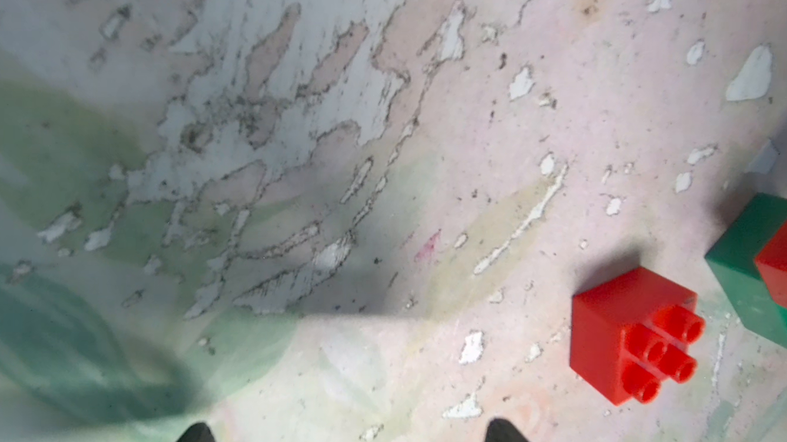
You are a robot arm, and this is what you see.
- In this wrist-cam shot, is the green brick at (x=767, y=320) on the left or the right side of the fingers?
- I'm going with right.
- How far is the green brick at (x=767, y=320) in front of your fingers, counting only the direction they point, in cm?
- 5.6 centimetres more.
